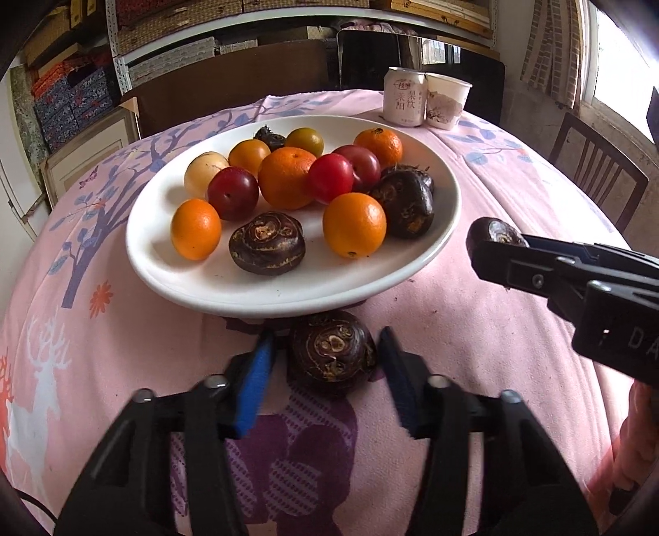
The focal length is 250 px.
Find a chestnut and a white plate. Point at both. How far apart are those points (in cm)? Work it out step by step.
Chestnut: at (268, 246), depth ≈ 12.8 cm
White plate: at (328, 281), depth ≈ 13.7 cm
Gap in the image plane ≈ 3.6 cm
Depth gap = 13.7 − 12.8 = 0.9 cm
Straight-line distance = √(gap in the image plane² + depth gap²) = √(3.6² + 0.9²) = 3.7 cm
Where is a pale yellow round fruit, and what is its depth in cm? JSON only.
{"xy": [206, 164], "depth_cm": 17.5}
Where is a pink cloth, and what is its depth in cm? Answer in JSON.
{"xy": [316, 453], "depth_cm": 9.2}
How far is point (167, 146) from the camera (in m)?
0.321
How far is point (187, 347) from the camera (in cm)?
12.3
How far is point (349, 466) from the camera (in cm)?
8.7
